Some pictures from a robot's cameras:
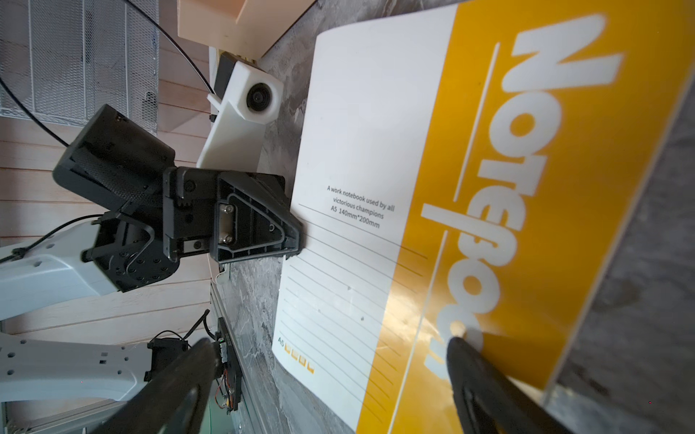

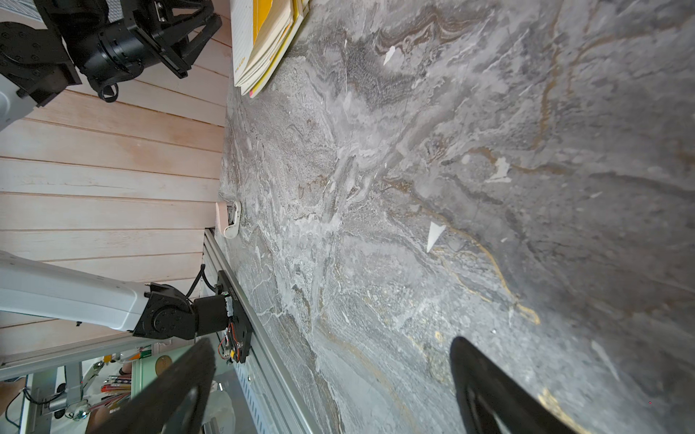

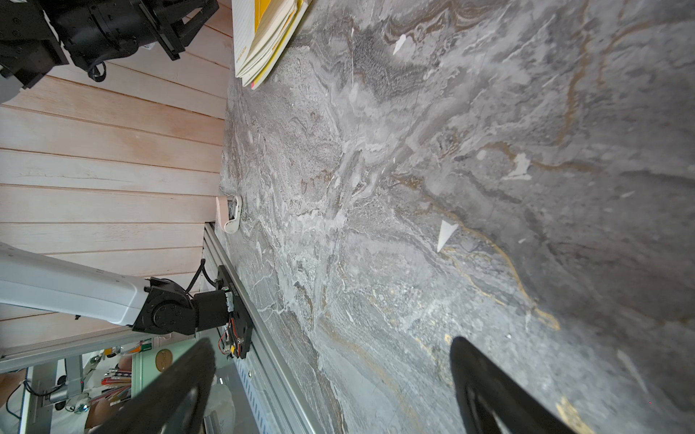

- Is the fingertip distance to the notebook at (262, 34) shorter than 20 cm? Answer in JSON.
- {"value": false}
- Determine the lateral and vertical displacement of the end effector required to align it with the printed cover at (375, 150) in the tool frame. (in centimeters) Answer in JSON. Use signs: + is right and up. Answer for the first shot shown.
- {"right_cm": 2.1, "up_cm": 5.8}
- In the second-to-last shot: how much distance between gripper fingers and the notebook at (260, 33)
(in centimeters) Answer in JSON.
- {"value_cm": 35.2}
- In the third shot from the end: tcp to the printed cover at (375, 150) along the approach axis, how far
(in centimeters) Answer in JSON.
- {"value_cm": 6.7}
